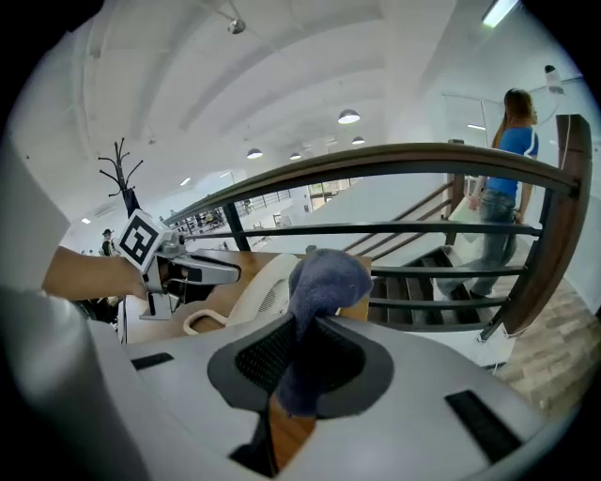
<question>Taking depth into account, what's the distance between the point at [377, 252] and the point at [385, 209]?</question>
<answer>About 0.678 m apart.</answer>
<question>distance camera the point at [385, 240]</question>
<answer>Its depth is about 1.984 m.</answer>
<question>Compare the depth of the point at [404, 143] and the point at [335, 309]. Which is farther?</question>
<answer>It's the point at [404, 143].</answer>
<question>I need to know which is nearer the camera, the point at [269, 368] or the point at [377, 252].</question>
<answer>The point at [269, 368].</answer>
<question>Estimate the real-world distance between the point at [335, 309] and the point at [404, 143].</question>
<answer>About 0.426 m, straight-line.</answer>
<question>What distance separates the point at [385, 209] from the camera?</question>
<answer>1.863 m or so.</answer>
<question>i need the depth for the point at [309, 277]</question>
<answer>I'd estimate 0.109 m.</answer>
